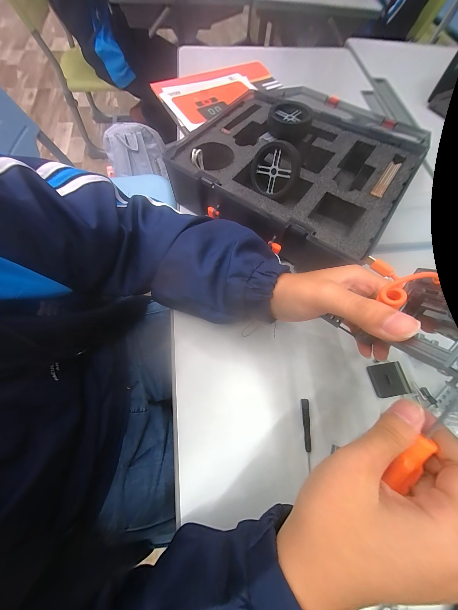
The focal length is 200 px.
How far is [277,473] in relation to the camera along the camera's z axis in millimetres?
205

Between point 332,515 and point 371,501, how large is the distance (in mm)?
22

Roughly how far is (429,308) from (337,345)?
130 mm

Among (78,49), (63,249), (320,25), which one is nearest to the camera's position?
(63,249)

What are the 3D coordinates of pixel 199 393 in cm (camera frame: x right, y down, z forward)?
(-3.5, 10.6, 23.7)

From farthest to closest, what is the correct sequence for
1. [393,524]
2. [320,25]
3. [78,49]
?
[78,49] > [320,25] > [393,524]

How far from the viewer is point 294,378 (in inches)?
9.71

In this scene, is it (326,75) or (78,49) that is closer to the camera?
(326,75)

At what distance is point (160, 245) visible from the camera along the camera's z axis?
226 mm

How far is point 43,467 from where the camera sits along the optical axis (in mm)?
195

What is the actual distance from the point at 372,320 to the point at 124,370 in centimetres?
37.4

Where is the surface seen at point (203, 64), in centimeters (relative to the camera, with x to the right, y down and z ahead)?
(-7.8, -74.8, 61.8)

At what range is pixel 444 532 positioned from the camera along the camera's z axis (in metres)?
0.09

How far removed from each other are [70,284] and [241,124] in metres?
0.35

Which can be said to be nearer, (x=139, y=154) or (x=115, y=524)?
(x=115, y=524)

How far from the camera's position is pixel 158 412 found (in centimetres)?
38.9

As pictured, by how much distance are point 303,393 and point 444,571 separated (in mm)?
153

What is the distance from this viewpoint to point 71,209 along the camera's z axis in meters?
0.19

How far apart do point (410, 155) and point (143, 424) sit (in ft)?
1.92

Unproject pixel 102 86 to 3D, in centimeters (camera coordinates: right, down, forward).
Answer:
(-62.3, -107.2, 97.6)

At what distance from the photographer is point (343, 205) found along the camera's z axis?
10.28 inches

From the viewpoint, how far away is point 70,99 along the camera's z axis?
1.01 metres

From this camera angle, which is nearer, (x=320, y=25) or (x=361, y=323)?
(x=361, y=323)
